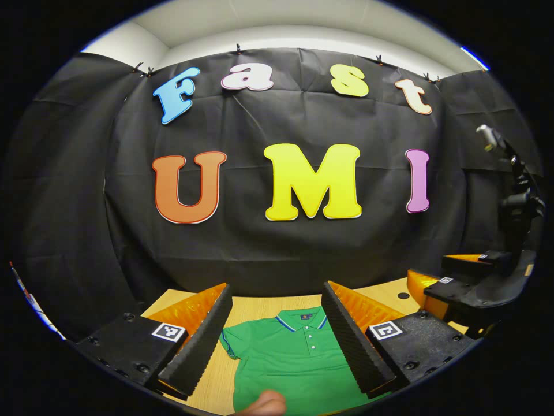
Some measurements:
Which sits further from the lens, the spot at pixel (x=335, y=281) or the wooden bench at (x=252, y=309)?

The spot at pixel (x=335, y=281) sits farther back.

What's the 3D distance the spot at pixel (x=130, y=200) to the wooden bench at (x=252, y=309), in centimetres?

roughly 67.3 centimetres

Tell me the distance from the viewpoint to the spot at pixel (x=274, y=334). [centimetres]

Estimated at 41.2 centimetres.

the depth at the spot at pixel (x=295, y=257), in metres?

The spot at pixel (x=295, y=257) sits about 0.624 metres away.

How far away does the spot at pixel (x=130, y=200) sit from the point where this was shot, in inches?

About 22.9 inches from the camera.

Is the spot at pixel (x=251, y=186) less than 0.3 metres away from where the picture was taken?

Nope

